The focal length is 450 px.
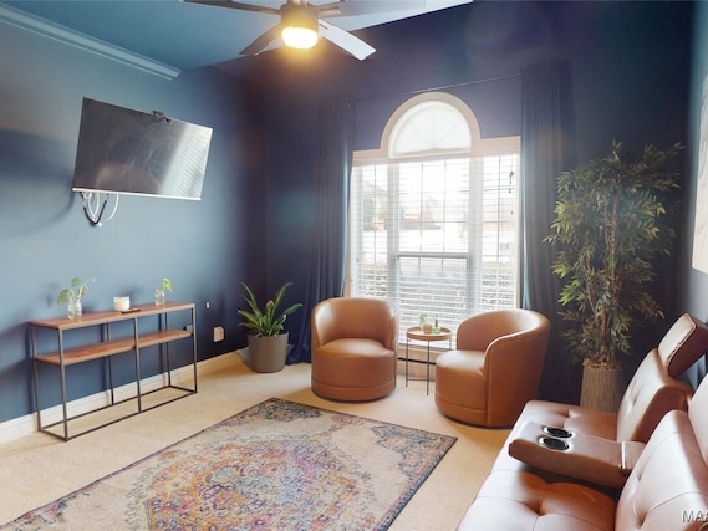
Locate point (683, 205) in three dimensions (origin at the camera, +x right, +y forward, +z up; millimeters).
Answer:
(2291, 3109, 415)

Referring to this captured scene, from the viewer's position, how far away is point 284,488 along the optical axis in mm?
2466

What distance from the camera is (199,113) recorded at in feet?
14.6

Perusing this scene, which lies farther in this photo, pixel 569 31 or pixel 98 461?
pixel 569 31

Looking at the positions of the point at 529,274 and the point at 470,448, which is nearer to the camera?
the point at 470,448

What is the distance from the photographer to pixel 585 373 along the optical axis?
3.23 m

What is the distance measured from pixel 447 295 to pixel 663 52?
2.54 meters

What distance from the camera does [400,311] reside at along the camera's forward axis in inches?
180

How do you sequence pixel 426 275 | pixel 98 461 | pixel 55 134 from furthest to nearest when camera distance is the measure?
pixel 426 275, pixel 55 134, pixel 98 461

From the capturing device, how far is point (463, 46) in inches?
161

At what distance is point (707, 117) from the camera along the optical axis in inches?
92.1

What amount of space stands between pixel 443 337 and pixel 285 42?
2499mm

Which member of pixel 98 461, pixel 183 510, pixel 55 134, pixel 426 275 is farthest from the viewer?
pixel 426 275

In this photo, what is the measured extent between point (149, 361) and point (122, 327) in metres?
0.44

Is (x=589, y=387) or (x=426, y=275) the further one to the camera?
(x=426, y=275)

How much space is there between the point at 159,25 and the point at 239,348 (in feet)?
10.3

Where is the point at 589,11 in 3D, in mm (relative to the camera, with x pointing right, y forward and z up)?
(1867, 3567, 2014)

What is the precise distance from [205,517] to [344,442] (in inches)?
40.6

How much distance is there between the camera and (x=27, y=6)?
2.94 m

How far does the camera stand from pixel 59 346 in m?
3.11

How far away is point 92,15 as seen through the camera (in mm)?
3054

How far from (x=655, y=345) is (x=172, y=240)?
4.14 metres

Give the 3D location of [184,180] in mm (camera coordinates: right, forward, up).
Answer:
(-1415, 3835, 709)
